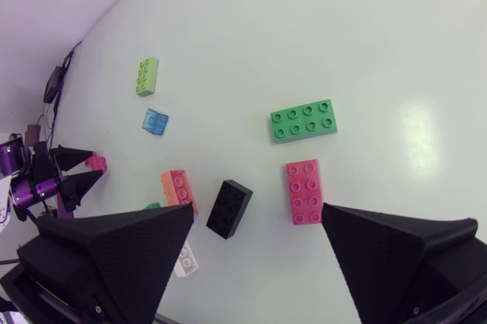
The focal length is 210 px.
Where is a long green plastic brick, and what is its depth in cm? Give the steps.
Position in the image: (302, 120)
Edge pixels: (271, 127), (333, 115)
Span in pixels = √((333 − 271)² + (127 − 115)²) = 63 px
Actual span ≈ 6.3 cm
Distance = focal length × actual span / span in pixels = 210 × 6.3 / 63 = 21.0 cm
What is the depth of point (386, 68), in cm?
18.7
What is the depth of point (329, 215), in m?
0.103
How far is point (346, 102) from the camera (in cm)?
20.4
